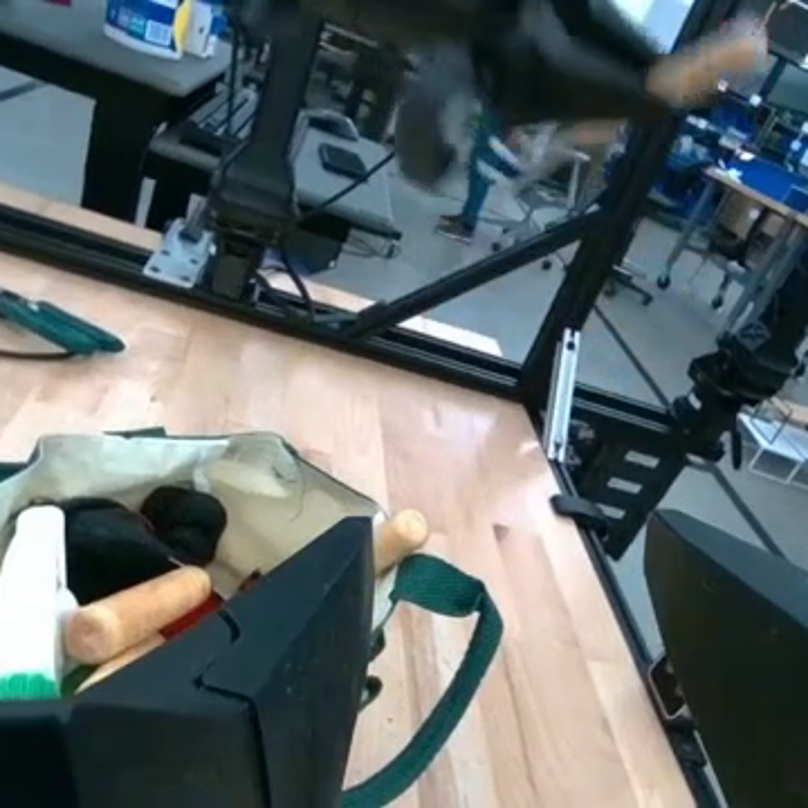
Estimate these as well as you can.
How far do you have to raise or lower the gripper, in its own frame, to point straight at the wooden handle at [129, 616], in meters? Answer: Down by 0.078 m
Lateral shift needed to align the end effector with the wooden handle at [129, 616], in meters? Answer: Left by 0.104 m
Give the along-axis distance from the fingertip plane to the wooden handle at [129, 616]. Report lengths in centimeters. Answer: 8.9 cm
